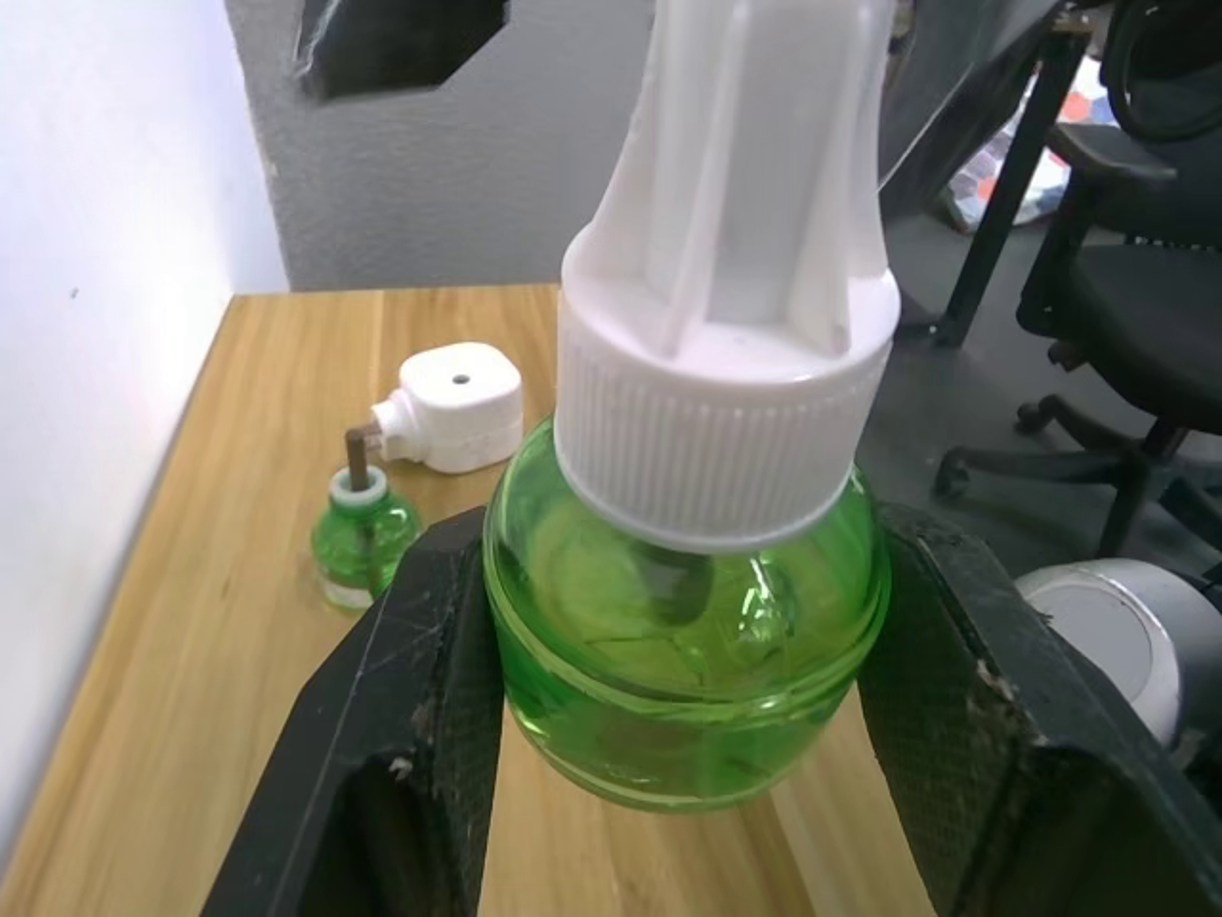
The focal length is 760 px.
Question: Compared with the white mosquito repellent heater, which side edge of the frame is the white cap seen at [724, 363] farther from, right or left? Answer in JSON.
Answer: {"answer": "left"}

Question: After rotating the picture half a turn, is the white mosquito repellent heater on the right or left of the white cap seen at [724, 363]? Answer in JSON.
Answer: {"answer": "right"}

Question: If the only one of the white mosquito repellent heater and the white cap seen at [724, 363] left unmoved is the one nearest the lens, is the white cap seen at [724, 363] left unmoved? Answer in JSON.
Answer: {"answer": "yes"}

